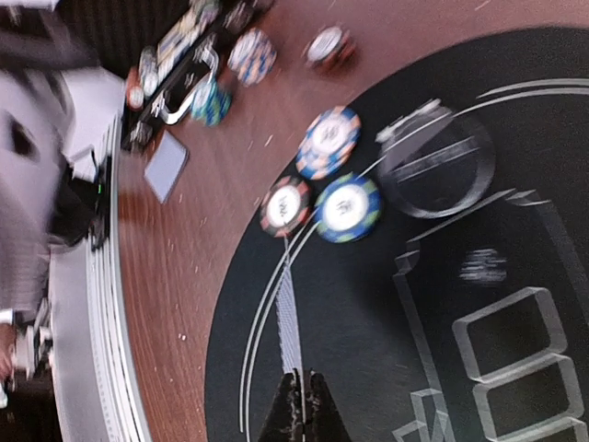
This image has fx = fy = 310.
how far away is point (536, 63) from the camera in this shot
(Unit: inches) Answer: Maybe 5.2 inches.
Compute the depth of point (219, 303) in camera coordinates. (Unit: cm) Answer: Estimated at 23.8 centimeters.
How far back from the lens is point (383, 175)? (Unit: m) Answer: Estimated at 0.179 meters.
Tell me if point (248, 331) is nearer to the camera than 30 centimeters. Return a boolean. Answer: true
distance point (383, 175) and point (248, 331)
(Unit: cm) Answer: About 14.2 centimeters.
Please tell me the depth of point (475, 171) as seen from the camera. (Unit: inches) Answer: That's 5.7 inches.
